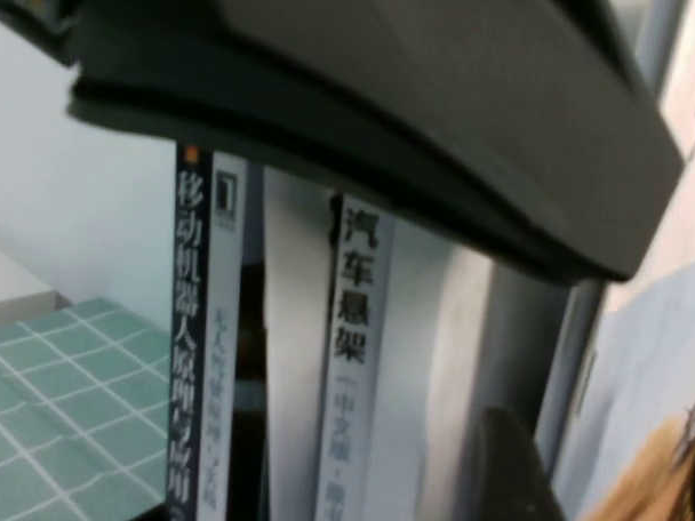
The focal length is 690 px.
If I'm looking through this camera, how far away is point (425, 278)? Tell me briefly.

Looks like 124 millimetres.

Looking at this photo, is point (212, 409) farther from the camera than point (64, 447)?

No.

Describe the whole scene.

Several books stand upright with their spines facing the camera, beneath a large dark gripper part that crosses the top of the view. A green surface with pale grid lines and a plain pale wall are at the left. At the right are a blurry pale blue area and something orange-brown.

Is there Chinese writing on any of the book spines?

Yes, Chinese characters are printed on the spines.

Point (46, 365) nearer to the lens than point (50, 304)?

Yes.

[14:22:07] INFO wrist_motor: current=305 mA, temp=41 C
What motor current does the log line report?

305 mA

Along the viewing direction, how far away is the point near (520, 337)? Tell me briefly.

The camera is 133 millimetres from the point near (520, 337).

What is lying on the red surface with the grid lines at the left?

The gridded surface is green, not red.

